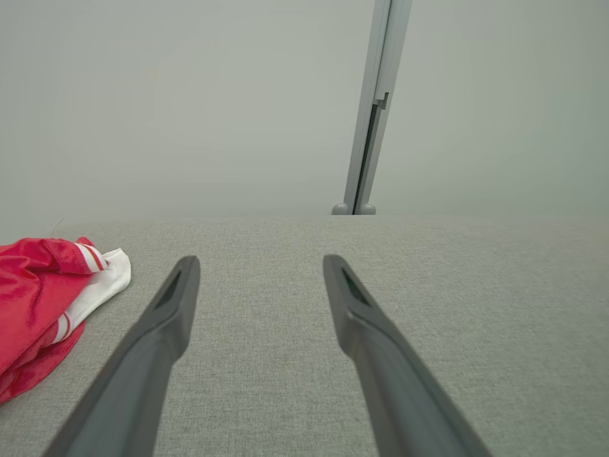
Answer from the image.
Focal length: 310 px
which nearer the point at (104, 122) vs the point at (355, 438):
the point at (355, 438)
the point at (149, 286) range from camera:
29.9 cm
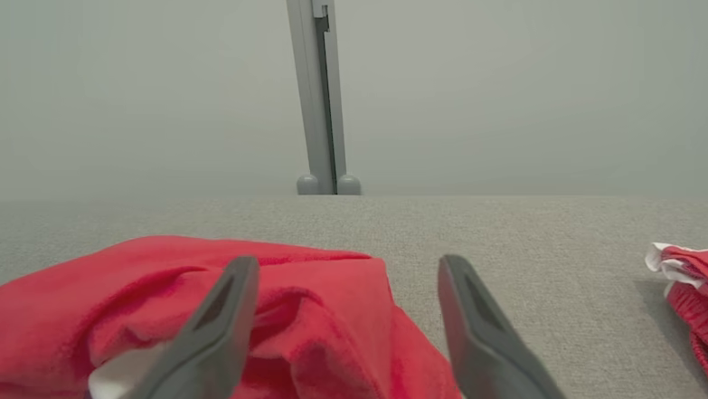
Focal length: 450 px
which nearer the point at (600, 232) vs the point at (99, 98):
the point at (600, 232)
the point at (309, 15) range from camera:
66.2 cm
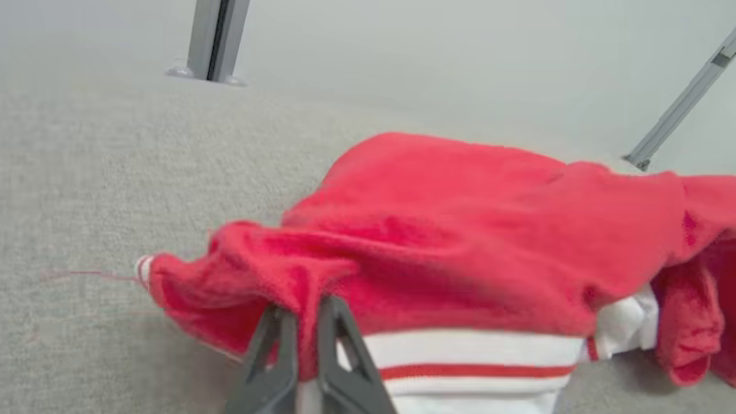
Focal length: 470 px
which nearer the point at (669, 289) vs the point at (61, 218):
the point at (61, 218)
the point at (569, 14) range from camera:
87.5 cm
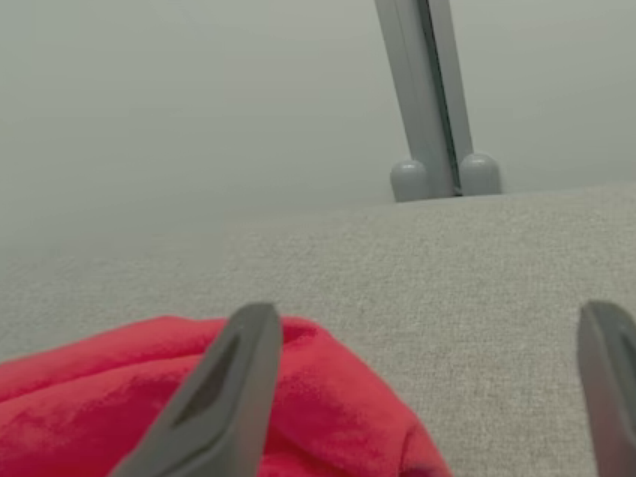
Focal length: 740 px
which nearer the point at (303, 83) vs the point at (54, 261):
the point at (54, 261)
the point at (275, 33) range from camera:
71.6 cm
